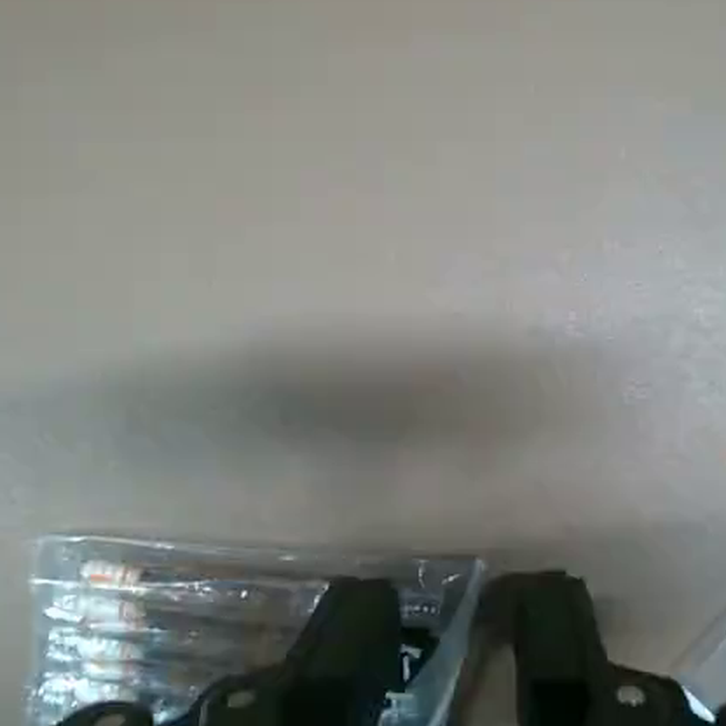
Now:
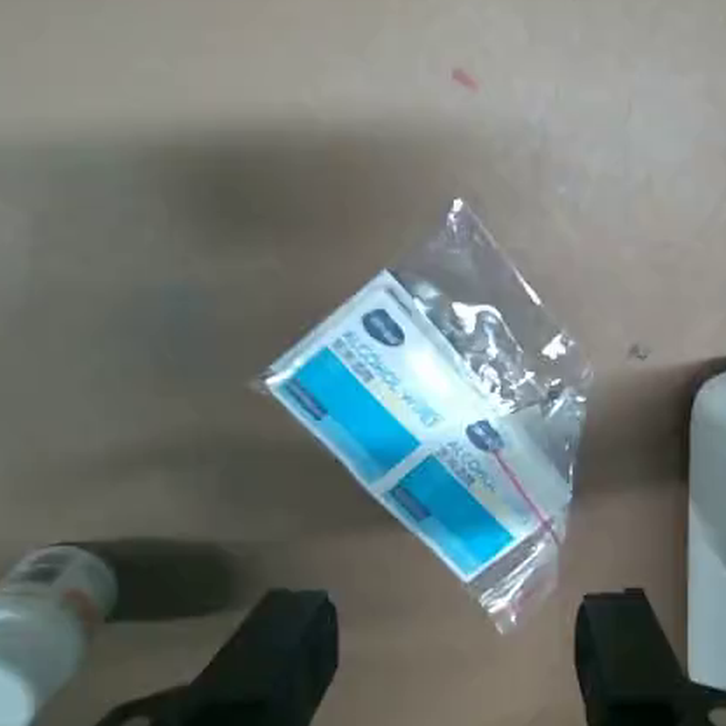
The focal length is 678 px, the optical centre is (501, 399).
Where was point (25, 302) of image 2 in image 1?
out of view
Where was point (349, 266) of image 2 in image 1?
hidden
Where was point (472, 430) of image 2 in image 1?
out of view
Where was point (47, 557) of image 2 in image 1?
out of view
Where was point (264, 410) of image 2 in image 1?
out of view
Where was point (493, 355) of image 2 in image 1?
out of view
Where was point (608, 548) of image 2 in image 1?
out of view
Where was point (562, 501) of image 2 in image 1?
out of view
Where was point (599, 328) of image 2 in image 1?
out of view
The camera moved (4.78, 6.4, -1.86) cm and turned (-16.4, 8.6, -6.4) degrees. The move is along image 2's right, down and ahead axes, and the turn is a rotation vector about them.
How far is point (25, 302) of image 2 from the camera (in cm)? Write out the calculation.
In image 1: out of view, so can't triangulate
Depth by eye ≈ 20.5 cm
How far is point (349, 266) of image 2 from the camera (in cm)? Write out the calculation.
In image 1: hidden, so can't triangulate
Depth by eye ≈ 21.2 cm
